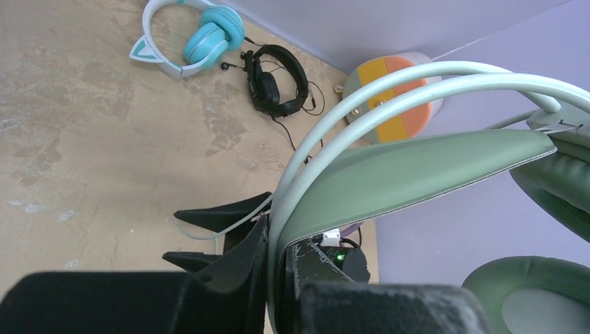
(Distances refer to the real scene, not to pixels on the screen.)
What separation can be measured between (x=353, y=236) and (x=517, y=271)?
686 mm

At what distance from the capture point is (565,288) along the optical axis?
166 millimetres

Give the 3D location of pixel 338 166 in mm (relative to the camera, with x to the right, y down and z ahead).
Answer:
(17, 0, 119)

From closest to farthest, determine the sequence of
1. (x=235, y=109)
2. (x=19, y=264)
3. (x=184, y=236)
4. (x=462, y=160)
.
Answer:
(x=462, y=160) < (x=19, y=264) < (x=184, y=236) < (x=235, y=109)

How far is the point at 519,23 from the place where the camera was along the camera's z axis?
0.765 m

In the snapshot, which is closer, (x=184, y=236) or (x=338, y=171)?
(x=338, y=171)

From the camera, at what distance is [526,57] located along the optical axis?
0.745 meters

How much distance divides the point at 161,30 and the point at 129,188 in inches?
11.73

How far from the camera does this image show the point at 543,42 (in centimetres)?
72.5

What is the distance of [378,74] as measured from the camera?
780 mm

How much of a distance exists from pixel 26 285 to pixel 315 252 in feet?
0.250

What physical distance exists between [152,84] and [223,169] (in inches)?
7.80

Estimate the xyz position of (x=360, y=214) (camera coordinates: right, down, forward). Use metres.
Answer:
(0.023, 0.016, 0.103)

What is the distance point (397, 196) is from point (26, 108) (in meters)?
0.507

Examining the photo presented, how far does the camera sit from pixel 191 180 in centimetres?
54.9

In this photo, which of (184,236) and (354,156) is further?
(184,236)

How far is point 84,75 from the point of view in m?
0.459

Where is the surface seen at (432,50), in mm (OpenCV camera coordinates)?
(410, -345, 880)

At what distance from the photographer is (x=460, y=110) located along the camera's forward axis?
0.838 m

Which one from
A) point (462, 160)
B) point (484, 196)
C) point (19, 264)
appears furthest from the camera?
point (484, 196)

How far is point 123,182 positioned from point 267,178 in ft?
0.941

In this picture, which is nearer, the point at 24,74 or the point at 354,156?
the point at 354,156

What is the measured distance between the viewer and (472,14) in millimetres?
737
